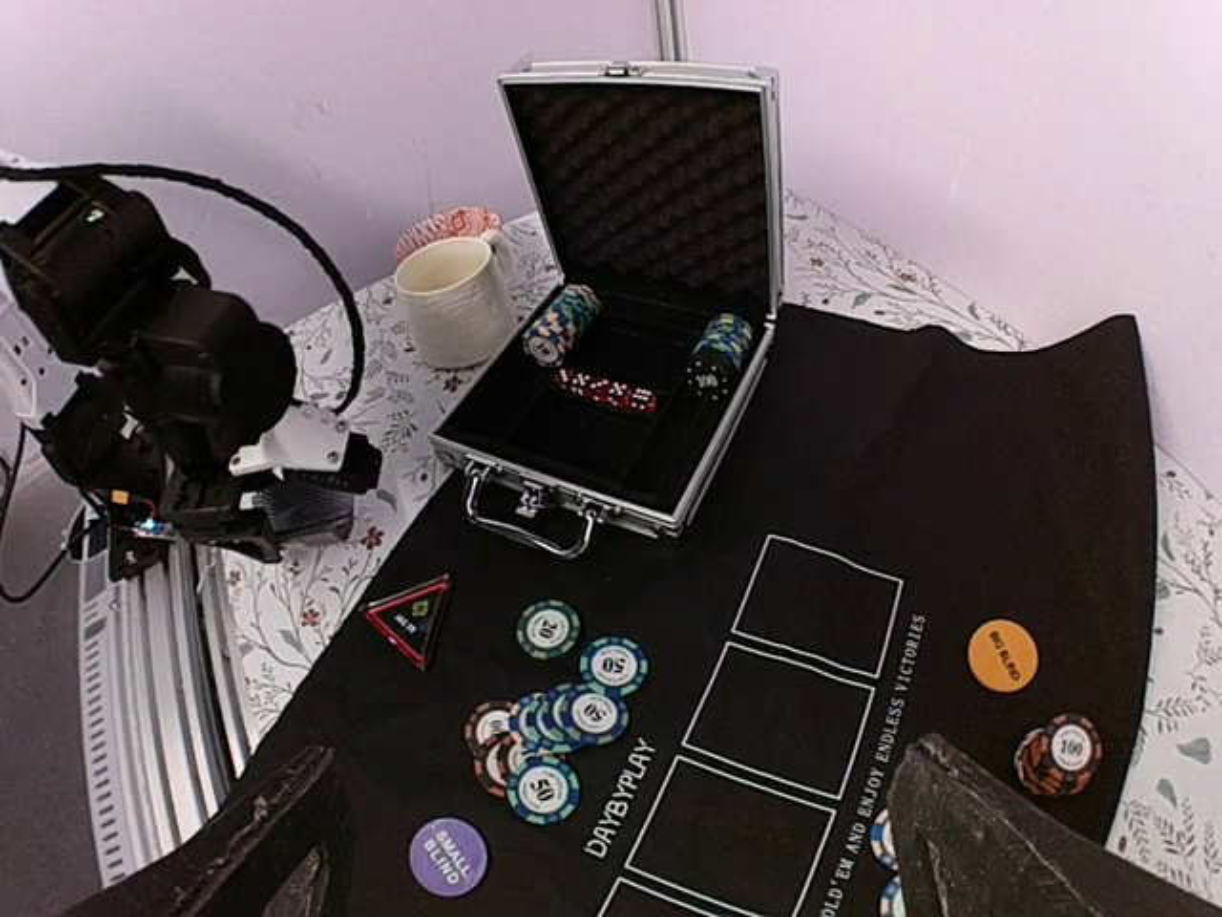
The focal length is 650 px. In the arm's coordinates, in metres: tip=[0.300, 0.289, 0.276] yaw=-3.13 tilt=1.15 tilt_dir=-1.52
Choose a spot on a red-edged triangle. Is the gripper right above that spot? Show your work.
Red-edged triangle: pixel (405, 619)
Spot straight below the gripper: (674, 879)
Gap right in the image ≈ -0.170 m
Gap up in the image ≈ 0.166 m
Image right, in the arm's axes = (cos(yaw), sin(yaw)) = (cos(-3.13), sin(-3.13)) = (-1.000, -0.012)
Image up, in the arm's axes = (-sin(yaw), cos(yaw)) = (0.012, -1.000)
Move = gap right * image right + gap up * image up = -0.170 * (-1.000, -0.012) + 0.166 * (0.012, -1.000) = (0.172, -0.164) m
New position = tip + move = (0.300, 0.289) + (0.172, -0.164) = (0.472, 0.125) m
Distance to move = sqrt(0.172^2 + (-0.164)^2) = 0.238 m
Lined up (within 0.02 m)? 0.238 >= 0.02, so no
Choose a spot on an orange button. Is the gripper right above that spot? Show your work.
Orange button: pixel (1003, 658)
Spot straight below the gripper: (674, 879)
Gap right in the image ≈ 0.211 m
Gap up in the image ≈ 0.102 m
Image right, in the arm's axes = (cos(yaw), sin(yaw)) = (cos(-3.13), sin(-3.13)) = (-1.000, -0.012)
Image up, in the arm's axes = (-sin(yaw), cos(yaw)) = (0.012, -1.000)
Move = gap right * image right + gap up * image up = 0.211 * (-1.000, -0.012) + 0.102 * (0.012, -1.000) = (-0.210, -0.105) m
New position = tip + move = (0.300, 0.289) + (-0.210, -0.105) = (0.090, 0.184) m
Distance to move = sqrt((-0.210)^2 + (-0.105)^2) = 0.235 m
Lined up (within 0.02 m)? 0.235 >= 0.02, so no
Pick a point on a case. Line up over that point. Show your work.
Case: pixel (652, 161)
Spot straight below the gripper: (674, 879)
Gap right in the image ≈ 0.022 m, after correcting for the viewing angle (in raw pixels, the point is left of the landing spot)
Gap up in the image ≈ 0.428 m
Image right, in the arm's axes = (cos(yaw), sin(yaw)) = (cos(-3.13), sin(-3.13)) = (-1.000, -0.012)
Image up, in the arm's axes = (-sin(yaw), cos(yaw)) = (0.012, -1.000)
Move = gap right * image right + gap up * image up = 0.022 * (-1.000, -0.012) + 0.428 * (0.012, -1.000) = (-0.017, -0.428) m
New position = tip + move = (0.300, 0.289) + (-0.017, -0.428) = (0.283, -0.139) m
Distance to move = sqrt((-0.017)^2 + (-0.428)^2) = 0.428 m
Lined up to begin with (within 0.02 m)? 0.428 >= 0.02, so no
